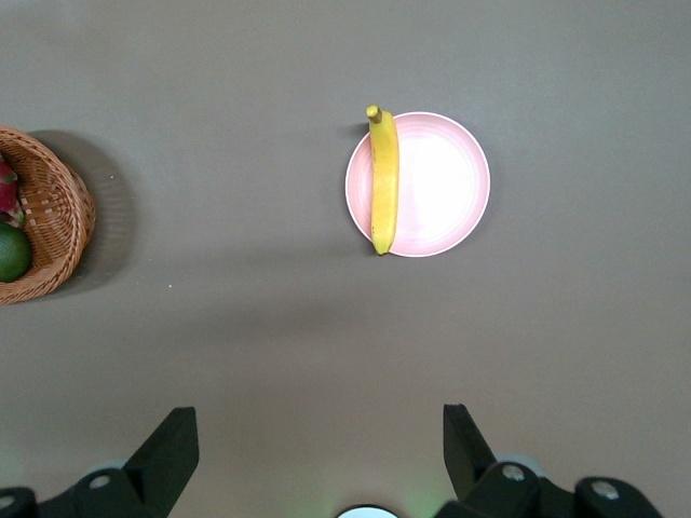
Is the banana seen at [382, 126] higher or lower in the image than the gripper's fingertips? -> higher
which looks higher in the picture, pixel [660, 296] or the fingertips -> pixel [660, 296]
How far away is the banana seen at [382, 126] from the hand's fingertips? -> 42.9 centimeters
